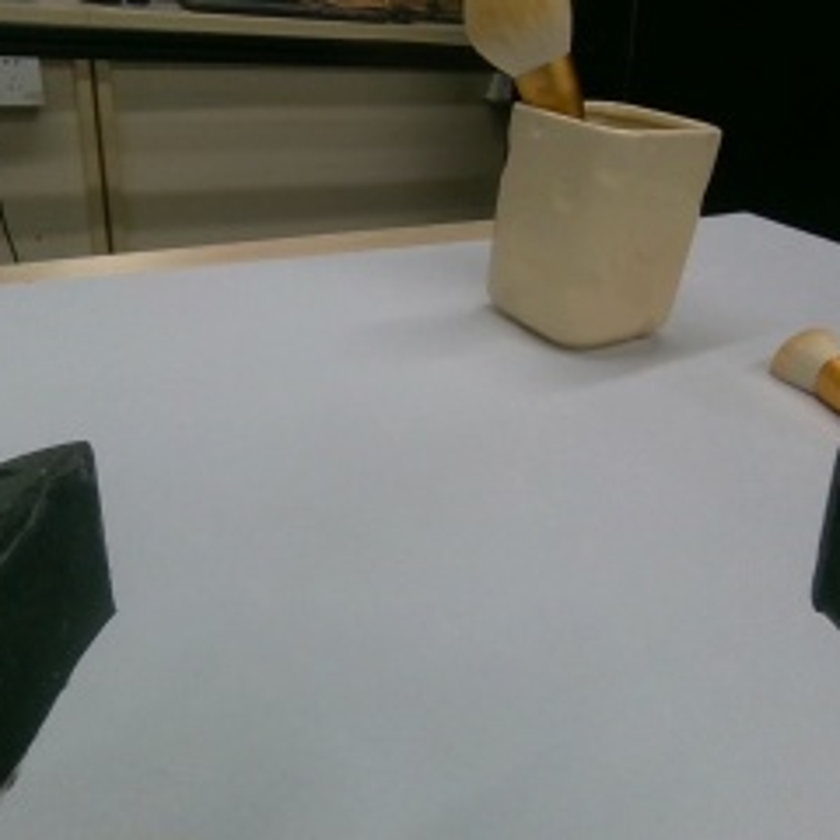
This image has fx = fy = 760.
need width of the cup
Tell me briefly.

Somewhere near 10 centimetres.

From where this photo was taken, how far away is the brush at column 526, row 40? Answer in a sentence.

I'd estimate 35 centimetres.

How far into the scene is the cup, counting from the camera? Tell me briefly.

Approximately 34 centimetres.

